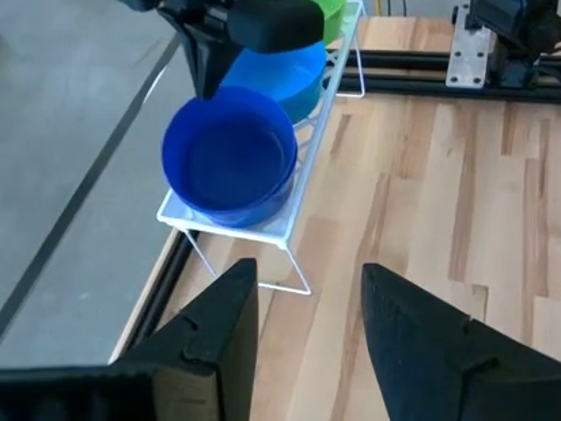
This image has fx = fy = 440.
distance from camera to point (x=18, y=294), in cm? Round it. The camera is 167 centimetres from point (x=18, y=294).
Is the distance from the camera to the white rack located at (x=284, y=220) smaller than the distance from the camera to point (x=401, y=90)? Yes
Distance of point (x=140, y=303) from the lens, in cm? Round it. 54 centimetres.
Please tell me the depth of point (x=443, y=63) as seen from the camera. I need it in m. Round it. The depth is 0.65 metres.
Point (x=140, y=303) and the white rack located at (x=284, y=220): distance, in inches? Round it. Best guess: 10 inches.
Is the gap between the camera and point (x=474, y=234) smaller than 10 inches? No
